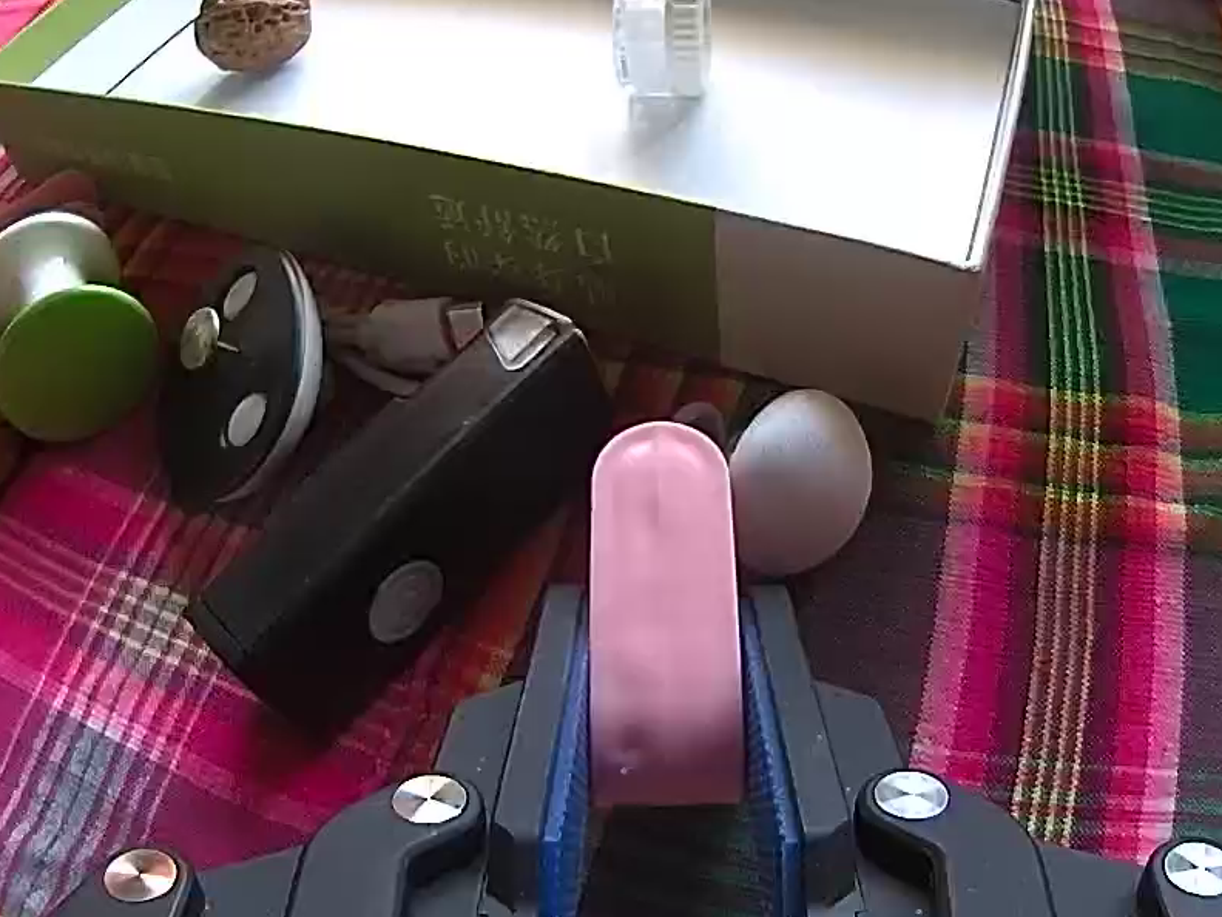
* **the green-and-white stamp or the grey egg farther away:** The green-and-white stamp
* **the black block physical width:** 3 centimetres
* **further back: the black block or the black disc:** The black disc
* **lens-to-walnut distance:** 22 centimetres
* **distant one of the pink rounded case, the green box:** The green box
